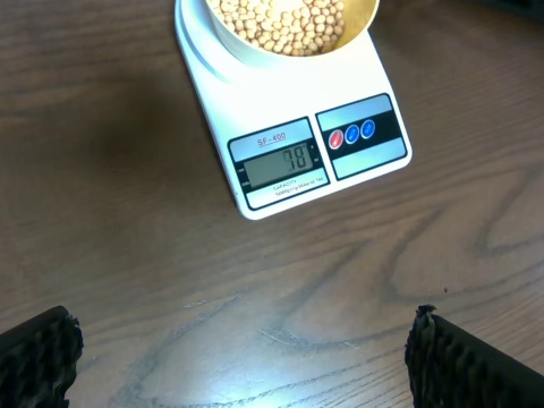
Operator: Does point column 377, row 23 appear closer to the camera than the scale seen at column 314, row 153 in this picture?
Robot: No
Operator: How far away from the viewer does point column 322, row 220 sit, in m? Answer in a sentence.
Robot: Point column 322, row 220 appears at a camera distance of 0.298 m.
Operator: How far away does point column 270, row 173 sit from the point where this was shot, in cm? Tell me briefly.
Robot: Point column 270, row 173 sits 27.6 cm from the camera.
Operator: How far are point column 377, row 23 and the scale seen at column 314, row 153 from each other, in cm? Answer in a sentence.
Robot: Going straight from point column 377, row 23 to the scale seen at column 314, row 153 covers 15.1 cm.
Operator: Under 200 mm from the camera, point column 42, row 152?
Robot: No
